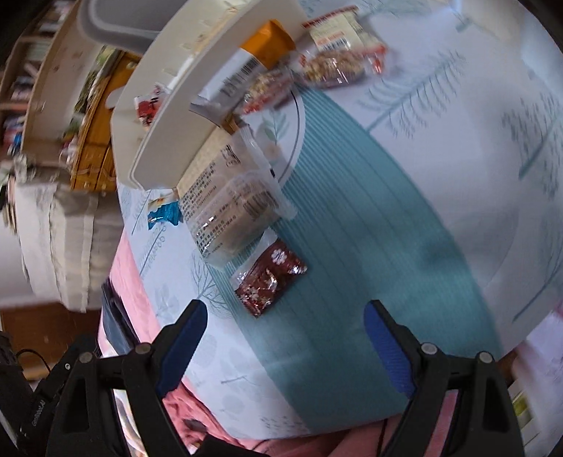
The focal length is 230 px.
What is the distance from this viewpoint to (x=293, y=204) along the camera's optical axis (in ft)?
0.713

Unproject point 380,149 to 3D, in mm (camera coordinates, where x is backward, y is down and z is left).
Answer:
(-174, -70, -86)

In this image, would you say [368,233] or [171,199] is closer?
[368,233]

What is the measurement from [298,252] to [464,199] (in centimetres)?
16.1

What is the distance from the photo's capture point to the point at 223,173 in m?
0.209

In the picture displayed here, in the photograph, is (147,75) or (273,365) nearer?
(273,365)

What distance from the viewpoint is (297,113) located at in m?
0.214

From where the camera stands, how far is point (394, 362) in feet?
0.236

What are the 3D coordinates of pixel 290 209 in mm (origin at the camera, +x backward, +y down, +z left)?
(-219, -18, -8)

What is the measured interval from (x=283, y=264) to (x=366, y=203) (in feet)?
0.314

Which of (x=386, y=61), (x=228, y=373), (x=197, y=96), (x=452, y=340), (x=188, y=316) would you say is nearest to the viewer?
(x=188, y=316)

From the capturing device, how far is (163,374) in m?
0.061

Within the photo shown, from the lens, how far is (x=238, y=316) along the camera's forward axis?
25.5 cm

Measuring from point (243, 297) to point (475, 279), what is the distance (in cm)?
23.2

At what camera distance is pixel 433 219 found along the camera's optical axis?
0.500 ft

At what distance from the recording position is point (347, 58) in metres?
0.167

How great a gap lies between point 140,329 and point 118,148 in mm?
770

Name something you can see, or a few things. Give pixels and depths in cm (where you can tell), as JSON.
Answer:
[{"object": "dark red packet", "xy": [269, 277], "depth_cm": 22.0}, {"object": "blue packet", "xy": [163, 214], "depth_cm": 30.4}, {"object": "orange-and-white pack", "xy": [255, 58], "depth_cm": 18.2}, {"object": "clear cracker pack", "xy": [232, 208]}, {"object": "white bin", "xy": [168, 132], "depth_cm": 21.4}]
